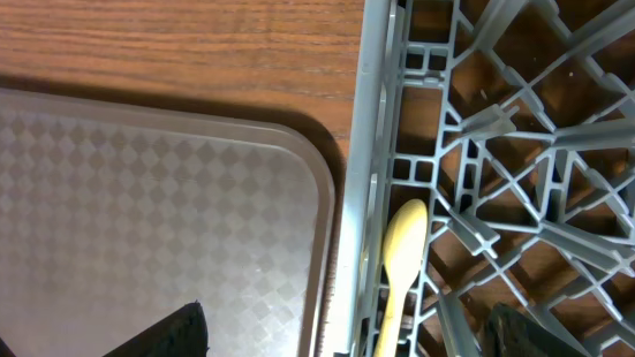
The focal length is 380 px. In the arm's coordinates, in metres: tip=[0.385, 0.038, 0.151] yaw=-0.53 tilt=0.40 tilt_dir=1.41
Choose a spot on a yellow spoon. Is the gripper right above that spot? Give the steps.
Yellow spoon: at (405, 240)
Going straight down, the gripper lands at: (364, 273)
Error right in the picture ~ 0.017 m
Error up in the picture ~ 0.004 m
Picture right, in the arm's axes = (cos(yaw), sin(yaw)) = (cos(-0.53), sin(-0.53)) = (0.863, -0.506)
Picture up, in the arm's axes = (-sin(yaw), cos(yaw)) = (0.506, 0.863)
Move = error right * picture right + error up * picture up = 0.017 * (0.863, -0.506) + 0.004 * (0.506, 0.863) = (0.017, -0.005) m
New position = tip + move = (0.385, 0.038) + (0.017, -0.005) = (0.402, 0.033) m
Length of the move = sqrt(0.017**2 + (-0.005)**2) = 0.018 m
Lined up (within 0.02 m)? 0.018 < 0.02, so yes
